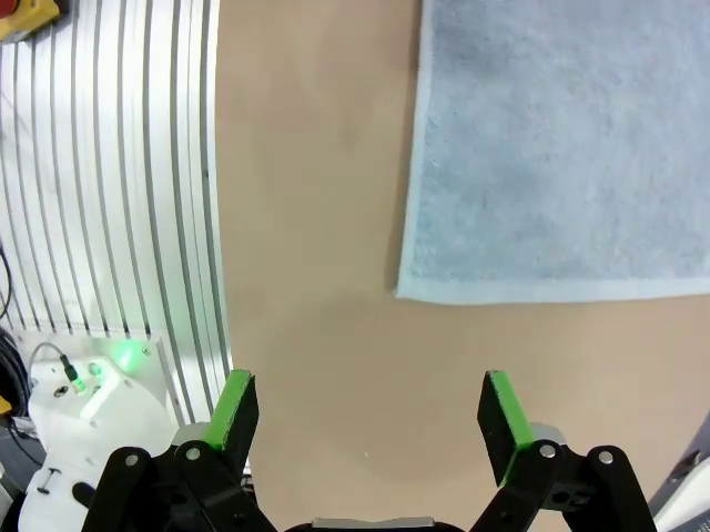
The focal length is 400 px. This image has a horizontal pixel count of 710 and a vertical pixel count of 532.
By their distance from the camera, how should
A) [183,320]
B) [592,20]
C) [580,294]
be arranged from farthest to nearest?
[183,320]
[580,294]
[592,20]

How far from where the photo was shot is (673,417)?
363 millimetres

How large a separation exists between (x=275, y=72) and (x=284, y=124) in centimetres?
3.1

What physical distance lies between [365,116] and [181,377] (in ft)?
1.24

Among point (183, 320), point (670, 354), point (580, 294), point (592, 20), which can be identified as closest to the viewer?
point (592, 20)

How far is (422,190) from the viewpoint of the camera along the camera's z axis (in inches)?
9.34

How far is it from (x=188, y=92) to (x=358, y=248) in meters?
0.23

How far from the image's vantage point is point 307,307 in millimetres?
263

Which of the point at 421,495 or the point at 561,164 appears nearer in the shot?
the point at 561,164

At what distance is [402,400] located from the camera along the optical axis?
0.30m

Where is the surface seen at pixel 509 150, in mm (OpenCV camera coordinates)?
(95, -77, 230)

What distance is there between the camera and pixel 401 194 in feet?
0.78

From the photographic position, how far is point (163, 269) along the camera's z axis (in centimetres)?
39.0

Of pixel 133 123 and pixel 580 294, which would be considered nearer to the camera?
pixel 580 294

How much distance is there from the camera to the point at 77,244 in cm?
36.9

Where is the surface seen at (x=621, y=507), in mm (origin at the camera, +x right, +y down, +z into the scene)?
(60, 53, 66)

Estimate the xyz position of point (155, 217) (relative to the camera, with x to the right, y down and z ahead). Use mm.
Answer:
(-202, -57, 368)

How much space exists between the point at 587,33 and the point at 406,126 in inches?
5.71

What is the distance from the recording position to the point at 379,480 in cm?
34.1

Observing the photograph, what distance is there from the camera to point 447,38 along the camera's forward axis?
20.1 centimetres

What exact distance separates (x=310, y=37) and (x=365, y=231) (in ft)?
0.40

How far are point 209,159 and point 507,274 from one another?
0.923ft

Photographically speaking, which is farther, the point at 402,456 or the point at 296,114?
the point at 402,456
